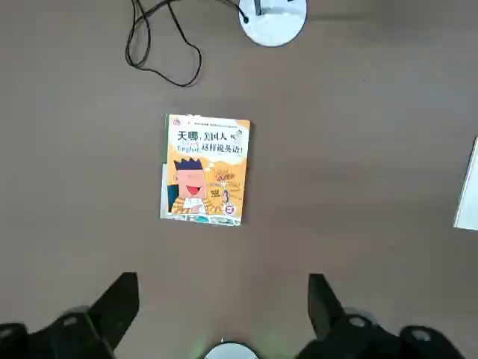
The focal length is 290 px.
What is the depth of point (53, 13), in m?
0.620
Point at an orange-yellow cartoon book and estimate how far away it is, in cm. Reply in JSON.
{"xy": [205, 171], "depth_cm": 64.8}
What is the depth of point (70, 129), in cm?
66.0
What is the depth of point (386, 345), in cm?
9.2
